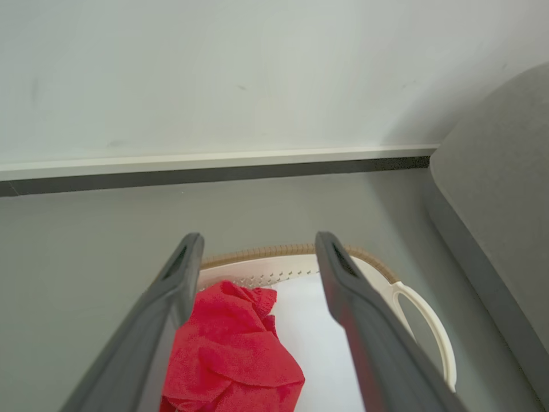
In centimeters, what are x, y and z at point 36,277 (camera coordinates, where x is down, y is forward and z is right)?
(10.8, 38.2, -36.1)

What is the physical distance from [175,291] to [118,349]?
0.070 feet

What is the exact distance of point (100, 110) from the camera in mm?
388

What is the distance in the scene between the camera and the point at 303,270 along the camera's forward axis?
36.1 centimetres

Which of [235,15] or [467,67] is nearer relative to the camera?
[235,15]

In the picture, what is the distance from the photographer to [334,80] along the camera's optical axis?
0.46 m

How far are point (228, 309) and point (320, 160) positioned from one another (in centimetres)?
39.4

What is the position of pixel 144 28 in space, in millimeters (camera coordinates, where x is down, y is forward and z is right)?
(-215, 328, -157)

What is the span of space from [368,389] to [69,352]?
1.412 ft

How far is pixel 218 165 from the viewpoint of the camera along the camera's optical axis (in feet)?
1.72

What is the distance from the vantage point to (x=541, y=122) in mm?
372

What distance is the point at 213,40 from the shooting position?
36.2 cm

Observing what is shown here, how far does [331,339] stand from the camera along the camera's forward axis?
13.52 inches

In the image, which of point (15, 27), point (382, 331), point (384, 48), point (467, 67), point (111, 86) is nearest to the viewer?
point (382, 331)

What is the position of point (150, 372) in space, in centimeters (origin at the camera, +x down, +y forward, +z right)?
(3.6, 5.6, -2.7)

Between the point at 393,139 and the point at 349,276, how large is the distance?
0.60 metres

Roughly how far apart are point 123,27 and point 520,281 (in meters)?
0.61

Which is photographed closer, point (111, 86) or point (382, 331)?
point (382, 331)

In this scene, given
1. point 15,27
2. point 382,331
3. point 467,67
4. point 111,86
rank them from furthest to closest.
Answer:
point 467,67, point 111,86, point 15,27, point 382,331

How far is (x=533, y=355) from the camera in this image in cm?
39.2

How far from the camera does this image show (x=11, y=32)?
0.936 ft

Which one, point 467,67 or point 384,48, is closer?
point 384,48

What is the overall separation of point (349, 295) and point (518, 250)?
447 millimetres
